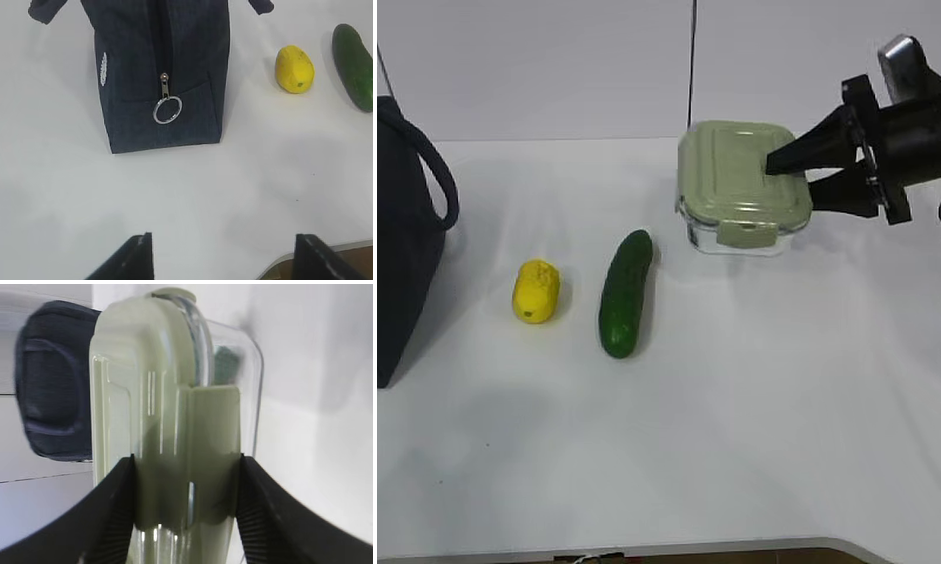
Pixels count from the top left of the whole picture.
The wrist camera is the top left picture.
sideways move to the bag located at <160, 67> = 6 centimeters left.
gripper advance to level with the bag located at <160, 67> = 26 centimeters.
